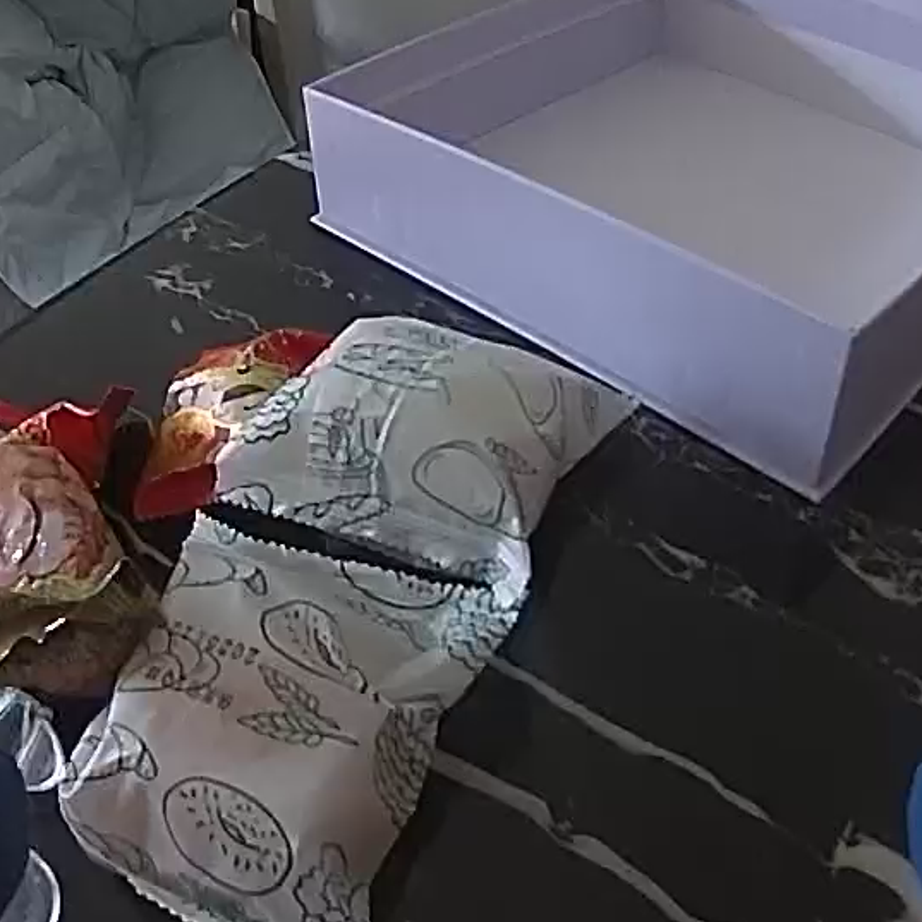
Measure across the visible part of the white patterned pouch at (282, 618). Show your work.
Actual span ≈ 6.8 cm
Edges: (176, 571), (457, 695)
Span in the image = √((457 − 176)² + (695 − 571)²) = 307 px
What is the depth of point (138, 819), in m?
0.196
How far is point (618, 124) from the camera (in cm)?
45.4
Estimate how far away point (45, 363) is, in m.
0.358
